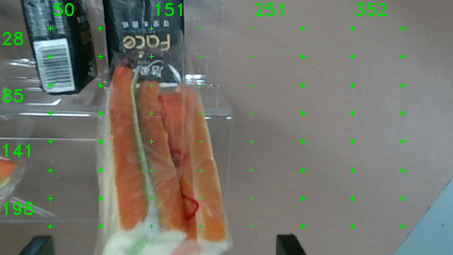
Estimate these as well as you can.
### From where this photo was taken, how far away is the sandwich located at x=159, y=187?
Looks like 15 cm.

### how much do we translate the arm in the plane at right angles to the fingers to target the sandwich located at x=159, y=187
The move is 0 cm left and 2 cm up.

